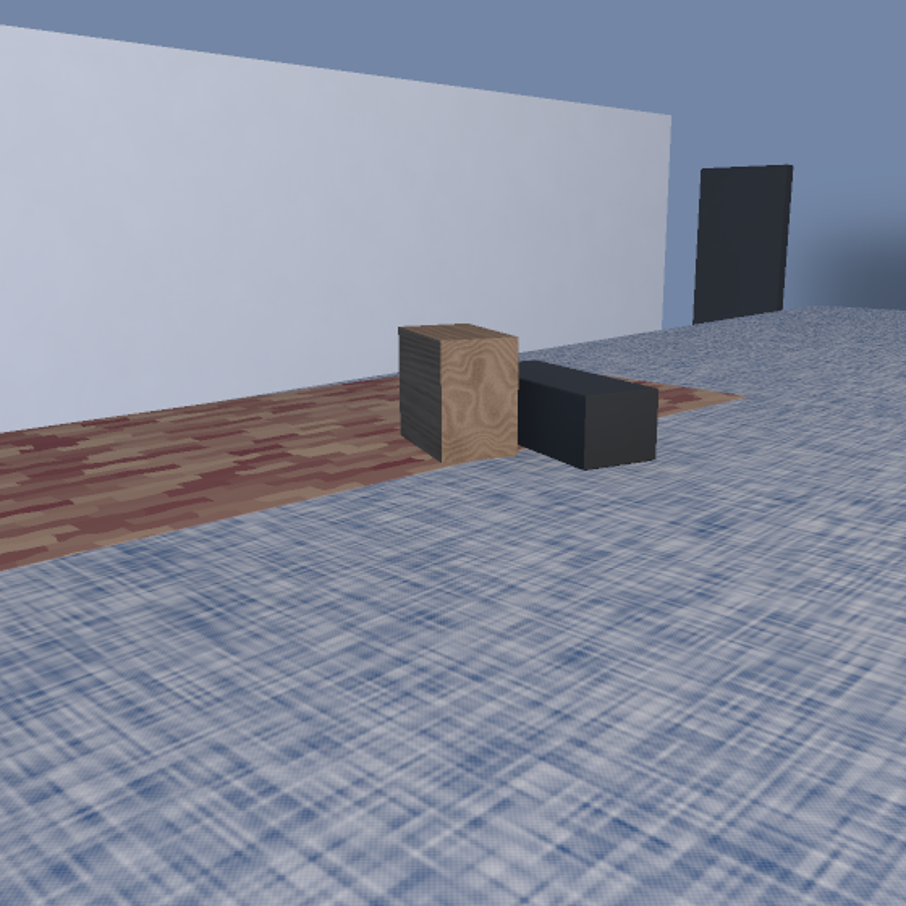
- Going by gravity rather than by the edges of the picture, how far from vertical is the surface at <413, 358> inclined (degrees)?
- 0 deg
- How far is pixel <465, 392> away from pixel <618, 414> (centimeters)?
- 8.5 cm
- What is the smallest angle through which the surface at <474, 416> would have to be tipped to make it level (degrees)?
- 90 deg
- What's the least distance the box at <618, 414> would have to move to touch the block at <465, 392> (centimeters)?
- 0.5 cm
